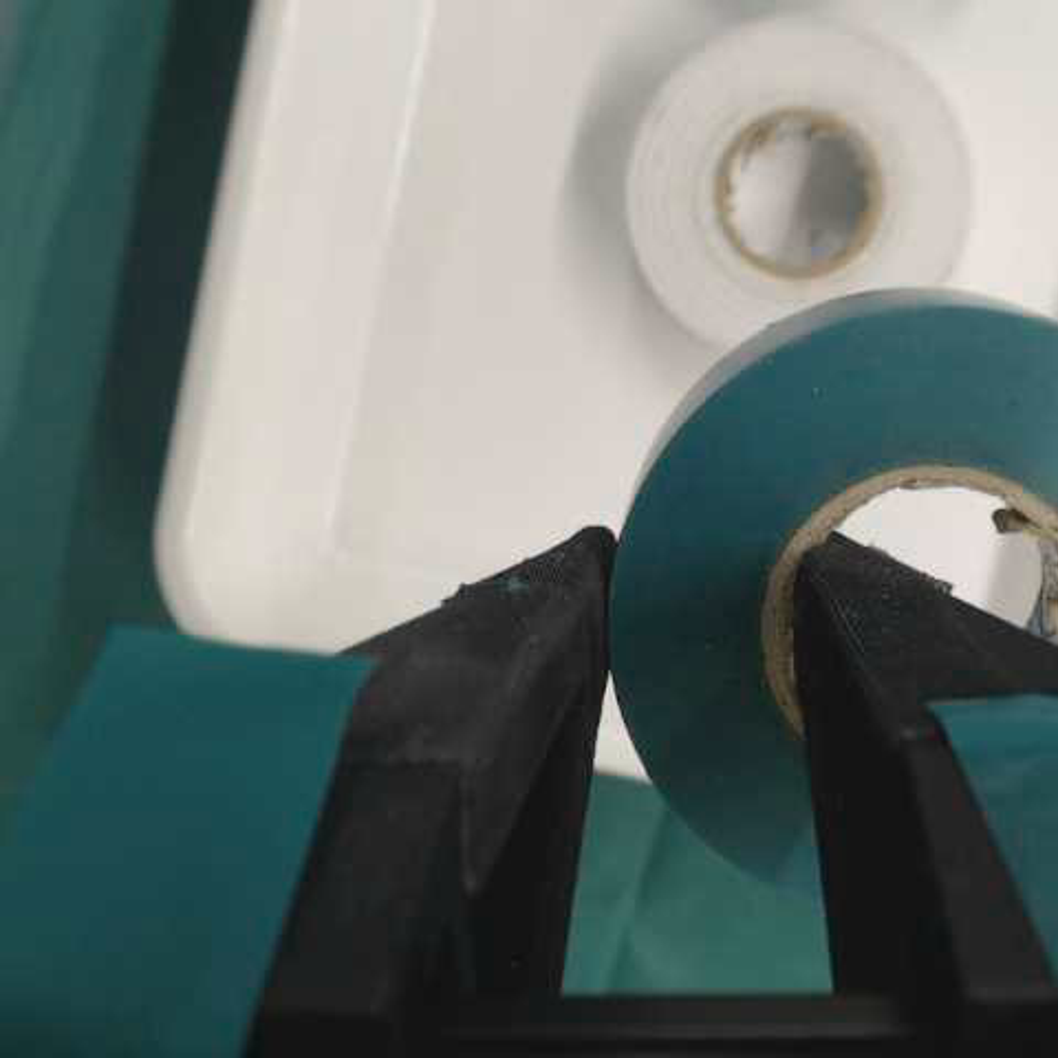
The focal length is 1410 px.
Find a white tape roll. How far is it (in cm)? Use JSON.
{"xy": [801, 175], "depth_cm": 32.1}
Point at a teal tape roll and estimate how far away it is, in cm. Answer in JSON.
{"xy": [865, 386], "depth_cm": 12.0}
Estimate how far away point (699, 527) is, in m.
0.124
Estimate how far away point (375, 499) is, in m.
0.342
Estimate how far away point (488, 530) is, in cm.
34.2
